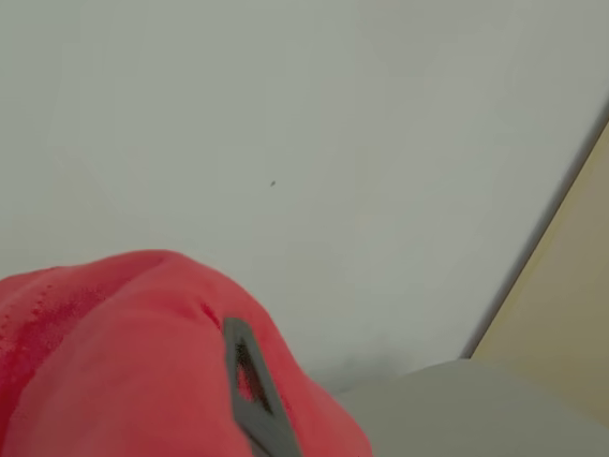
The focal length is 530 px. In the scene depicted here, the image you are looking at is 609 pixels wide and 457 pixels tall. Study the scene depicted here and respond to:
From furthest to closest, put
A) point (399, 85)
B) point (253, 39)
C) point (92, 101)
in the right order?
1. point (399, 85)
2. point (253, 39)
3. point (92, 101)

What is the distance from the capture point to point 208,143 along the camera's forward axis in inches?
16.22

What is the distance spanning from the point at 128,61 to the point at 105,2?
37mm

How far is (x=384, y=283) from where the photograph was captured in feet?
2.21

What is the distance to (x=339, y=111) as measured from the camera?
491 millimetres

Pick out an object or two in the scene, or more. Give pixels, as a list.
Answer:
- hanging garment (90, 409)

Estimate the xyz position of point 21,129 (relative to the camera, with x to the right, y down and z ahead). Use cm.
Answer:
(-17.6, -6.4, 31.3)

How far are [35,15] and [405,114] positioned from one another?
1.176 ft

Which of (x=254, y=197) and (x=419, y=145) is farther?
(x=419, y=145)

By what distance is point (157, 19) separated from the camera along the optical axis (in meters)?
0.34

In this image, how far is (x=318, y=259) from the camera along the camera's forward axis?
0.57m

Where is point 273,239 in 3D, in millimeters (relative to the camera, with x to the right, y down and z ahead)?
(-31, 11, 508)

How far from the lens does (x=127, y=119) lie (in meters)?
0.36

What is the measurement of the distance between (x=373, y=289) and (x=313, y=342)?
100 millimetres

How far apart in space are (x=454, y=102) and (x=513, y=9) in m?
0.10

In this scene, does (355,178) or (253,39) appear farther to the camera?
(355,178)

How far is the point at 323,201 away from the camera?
530 millimetres

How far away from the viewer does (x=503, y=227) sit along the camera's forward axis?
82.2cm
